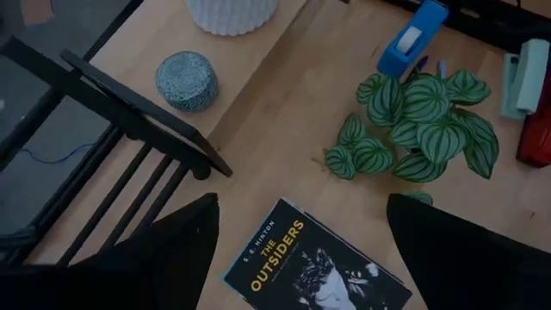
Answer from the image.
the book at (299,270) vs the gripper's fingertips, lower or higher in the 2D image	lower
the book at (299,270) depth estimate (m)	0.383
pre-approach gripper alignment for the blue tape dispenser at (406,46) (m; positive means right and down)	0.193, -0.071
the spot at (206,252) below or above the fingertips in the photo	below
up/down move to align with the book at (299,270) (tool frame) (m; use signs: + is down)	0.221
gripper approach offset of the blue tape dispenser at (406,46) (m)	0.375
